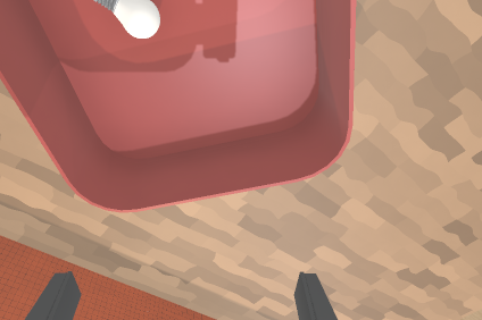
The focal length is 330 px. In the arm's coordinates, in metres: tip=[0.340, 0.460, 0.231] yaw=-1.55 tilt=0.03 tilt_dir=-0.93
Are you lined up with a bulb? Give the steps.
Bulb: at (130, 10)
Going straight down, the gripper lands at: (197, 95)
Gap right in the image ≈ -0.041 m
Gap up in the image ≈ 0.067 m
Image right, in the arm's axes = (cos(yaw), sin(yaw)) = (cos(-1.55), sin(-1.55)) = (0.021, -1.000)
Image up, in the arm's axes = (-sin(yaw), cos(yaw)) = (1.000, 0.021)
Move = gap right × image right + gap up × image up = -0.041 × (0.021, -1.000) + 0.067 × (1.000, 0.021) = (0.066, 0.042) m
New position = tip + move = (0.340, 0.460) + (0.066, 0.042) = (0.406, 0.502) m
Length of the move = √(0.066² + 0.042²) = 0.078 m
Lined up (within 0.02 m)? 0.078 ≥ 0.02, so no
